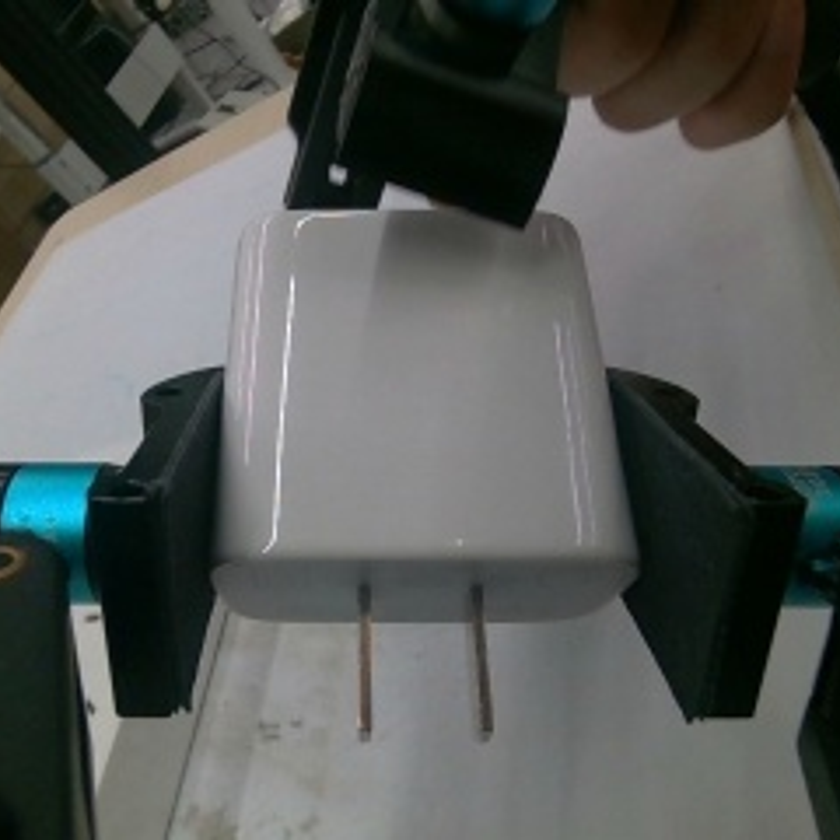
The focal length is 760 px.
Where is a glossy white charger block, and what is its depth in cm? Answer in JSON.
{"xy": [421, 463], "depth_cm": 8.8}
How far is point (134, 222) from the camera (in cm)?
54.8
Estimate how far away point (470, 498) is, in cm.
8.6
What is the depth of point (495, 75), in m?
0.10
